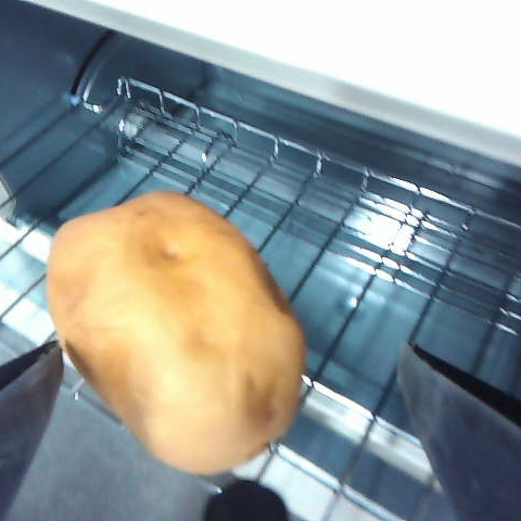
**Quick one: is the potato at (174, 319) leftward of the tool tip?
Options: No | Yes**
Yes

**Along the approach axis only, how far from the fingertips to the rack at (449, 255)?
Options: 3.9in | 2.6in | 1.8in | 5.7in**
5.7in

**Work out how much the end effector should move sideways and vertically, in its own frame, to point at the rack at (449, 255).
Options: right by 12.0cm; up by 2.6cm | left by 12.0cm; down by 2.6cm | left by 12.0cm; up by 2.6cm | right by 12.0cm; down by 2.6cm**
right by 12.0cm; down by 2.6cm

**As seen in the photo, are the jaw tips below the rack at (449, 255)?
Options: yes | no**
yes

